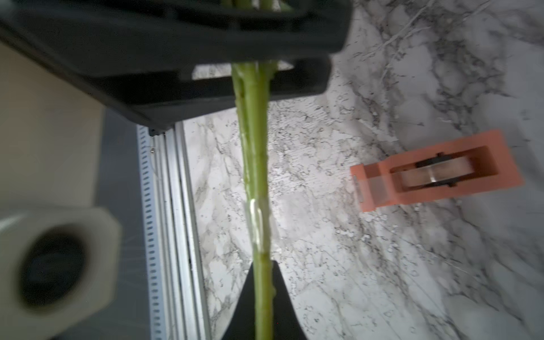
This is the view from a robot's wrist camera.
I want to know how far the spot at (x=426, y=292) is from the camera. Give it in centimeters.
20.0 centimeters

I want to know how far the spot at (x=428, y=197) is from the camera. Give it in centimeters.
16.4 centimeters

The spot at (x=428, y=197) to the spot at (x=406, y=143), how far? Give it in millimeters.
81 millimeters

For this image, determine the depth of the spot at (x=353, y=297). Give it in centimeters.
22.7 centimeters

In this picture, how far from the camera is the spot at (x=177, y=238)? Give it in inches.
13.8 inches

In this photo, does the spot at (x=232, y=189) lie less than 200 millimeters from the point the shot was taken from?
no

